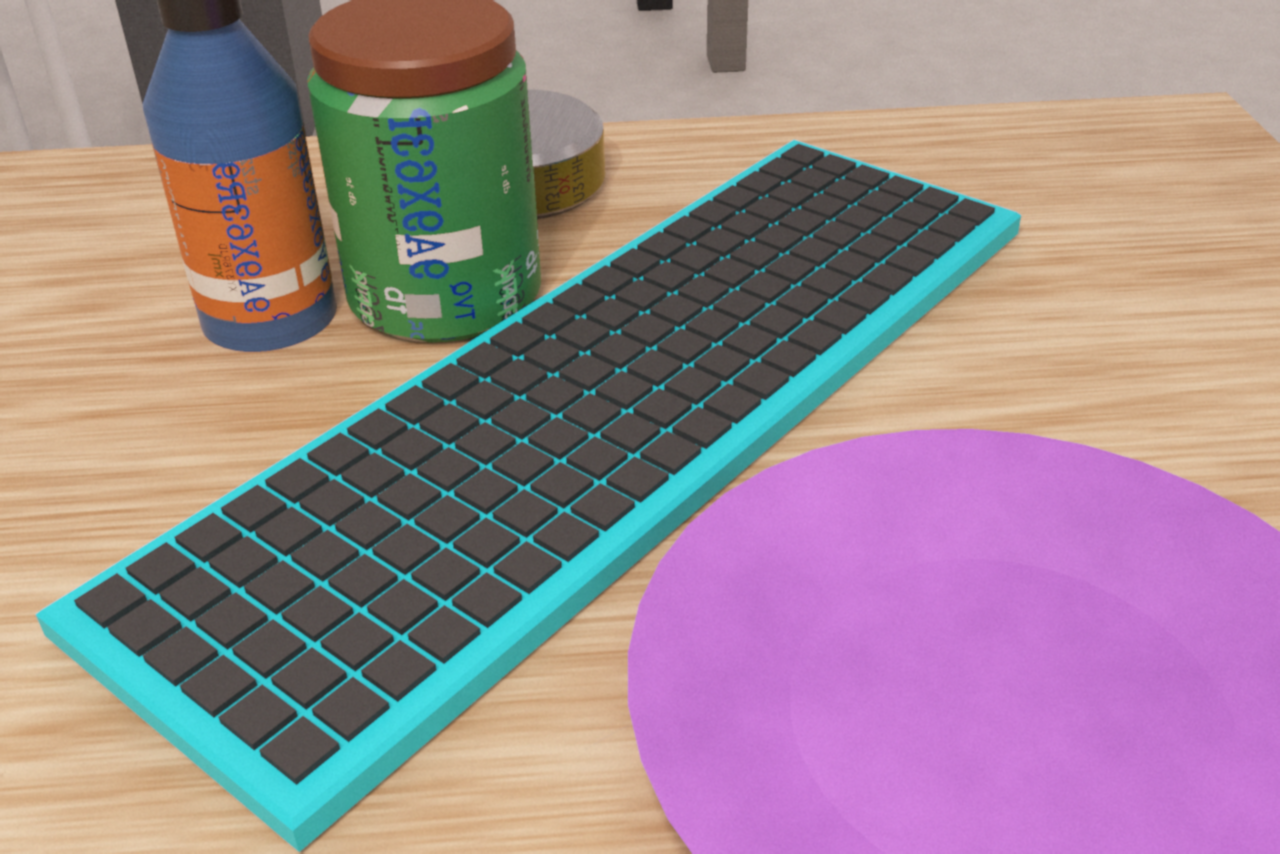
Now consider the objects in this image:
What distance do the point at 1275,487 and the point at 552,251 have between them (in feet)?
1.072

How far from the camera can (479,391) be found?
0.507 metres

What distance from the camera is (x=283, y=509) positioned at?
457 mm

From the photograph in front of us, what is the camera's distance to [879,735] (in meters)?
0.390

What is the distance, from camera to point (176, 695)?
393 millimetres

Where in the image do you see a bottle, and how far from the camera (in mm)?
[238,181], 512 mm

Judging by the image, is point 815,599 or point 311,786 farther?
point 815,599

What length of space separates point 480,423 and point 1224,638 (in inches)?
10.51

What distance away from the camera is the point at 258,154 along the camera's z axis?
1.672 feet

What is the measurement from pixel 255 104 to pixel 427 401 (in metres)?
0.131

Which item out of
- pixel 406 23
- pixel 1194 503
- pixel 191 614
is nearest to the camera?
pixel 191 614

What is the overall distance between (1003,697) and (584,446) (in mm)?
171

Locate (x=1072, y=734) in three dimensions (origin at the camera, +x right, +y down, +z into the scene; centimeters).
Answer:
(12.8, 9.1, 38.9)

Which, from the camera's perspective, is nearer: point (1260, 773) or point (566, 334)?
point (1260, 773)

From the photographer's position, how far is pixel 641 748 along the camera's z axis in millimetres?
365

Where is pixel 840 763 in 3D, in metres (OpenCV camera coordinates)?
(0.058, 0.098, 0.382)

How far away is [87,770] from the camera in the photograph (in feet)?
1.276

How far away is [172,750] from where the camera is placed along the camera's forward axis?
0.394 metres
